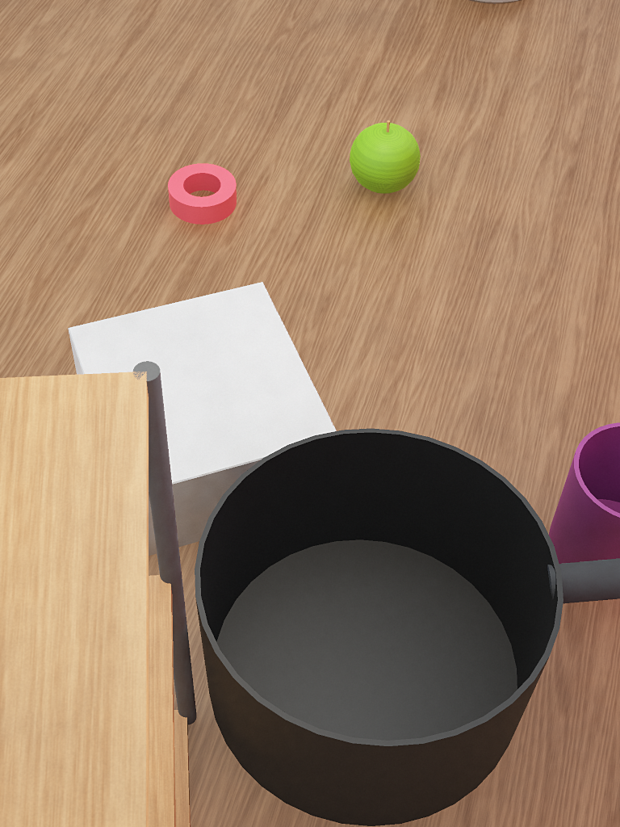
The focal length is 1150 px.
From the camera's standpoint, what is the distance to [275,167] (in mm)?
1028

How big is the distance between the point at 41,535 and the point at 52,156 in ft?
2.286

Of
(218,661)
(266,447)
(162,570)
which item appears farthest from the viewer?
(266,447)

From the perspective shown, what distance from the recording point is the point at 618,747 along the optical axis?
686 mm

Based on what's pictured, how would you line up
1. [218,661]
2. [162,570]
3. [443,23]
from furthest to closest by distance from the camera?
1. [443,23]
2. [218,661]
3. [162,570]

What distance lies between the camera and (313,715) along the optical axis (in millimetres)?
689

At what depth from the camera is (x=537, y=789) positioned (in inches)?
26.30

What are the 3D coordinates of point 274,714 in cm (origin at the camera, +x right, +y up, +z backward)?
(-1.8, -15.0, -57.3)

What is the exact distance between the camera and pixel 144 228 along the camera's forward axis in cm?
97.1

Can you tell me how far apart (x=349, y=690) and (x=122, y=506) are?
0.332 m

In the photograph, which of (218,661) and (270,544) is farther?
(270,544)

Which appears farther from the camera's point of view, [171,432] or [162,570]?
[171,432]

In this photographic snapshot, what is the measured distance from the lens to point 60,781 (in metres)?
0.346

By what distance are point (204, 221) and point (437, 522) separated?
374 millimetres

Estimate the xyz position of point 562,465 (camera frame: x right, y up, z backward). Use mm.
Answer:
(180, -37, -821)

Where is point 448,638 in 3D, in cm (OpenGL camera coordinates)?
(8.7, -14.2, -72.5)

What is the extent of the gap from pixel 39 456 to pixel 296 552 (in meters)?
0.359

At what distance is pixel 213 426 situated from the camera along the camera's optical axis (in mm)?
742

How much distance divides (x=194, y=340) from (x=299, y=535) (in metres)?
0.154

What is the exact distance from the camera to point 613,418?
0.851 meters

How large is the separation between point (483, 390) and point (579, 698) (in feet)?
0.826

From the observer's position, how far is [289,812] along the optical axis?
2.149 feet
